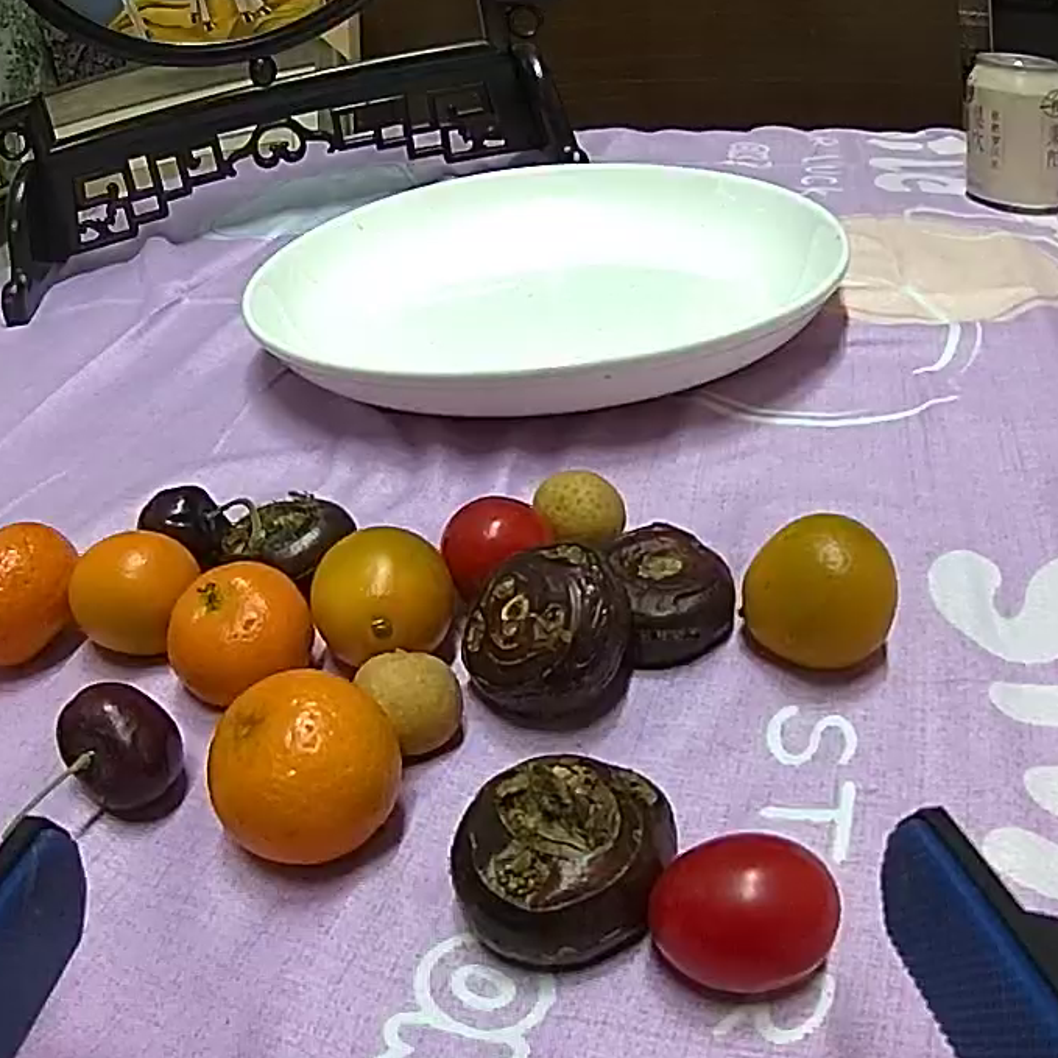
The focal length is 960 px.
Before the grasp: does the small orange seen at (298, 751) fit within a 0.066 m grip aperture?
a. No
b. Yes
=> b. Yes
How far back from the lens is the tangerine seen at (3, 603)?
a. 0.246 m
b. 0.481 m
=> a. 0.246 m
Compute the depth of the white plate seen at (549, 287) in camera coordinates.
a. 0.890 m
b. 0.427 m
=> b. 0.427 m
